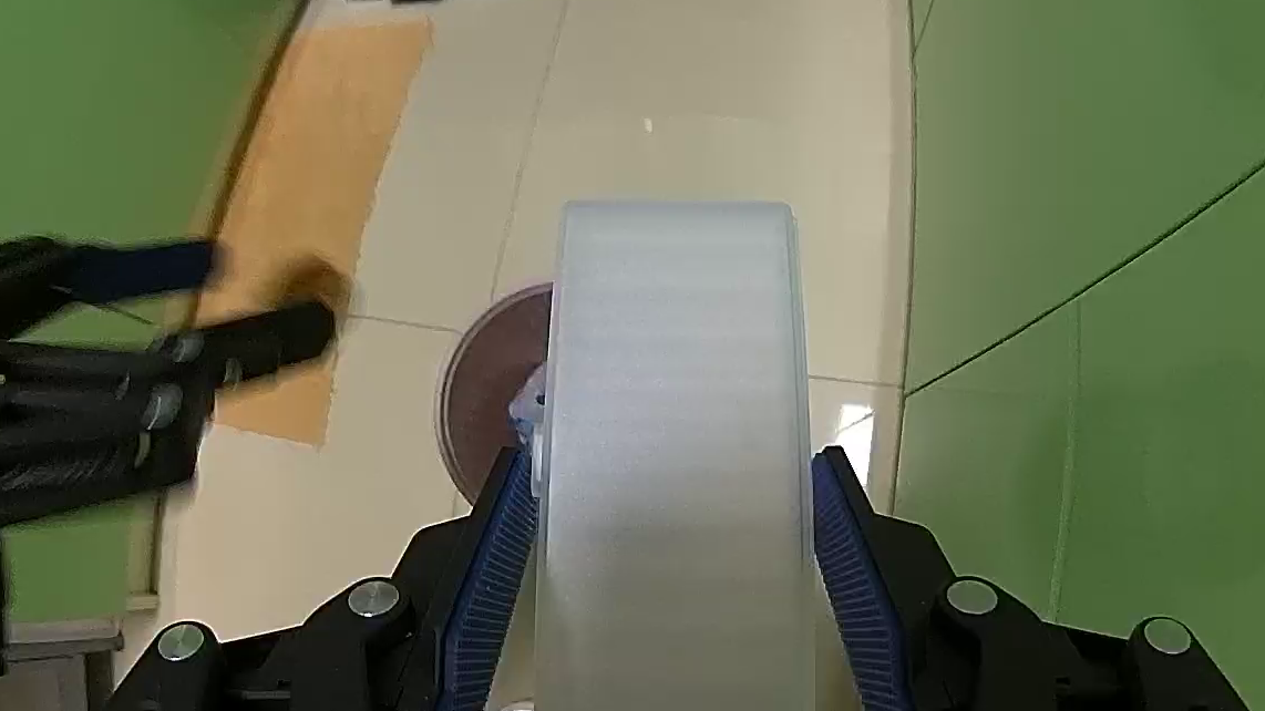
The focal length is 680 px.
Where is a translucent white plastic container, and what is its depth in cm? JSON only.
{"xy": [676, 626], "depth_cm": 10.6}
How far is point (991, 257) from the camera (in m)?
0.418
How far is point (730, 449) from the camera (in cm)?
11.8
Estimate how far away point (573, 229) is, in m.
0.137
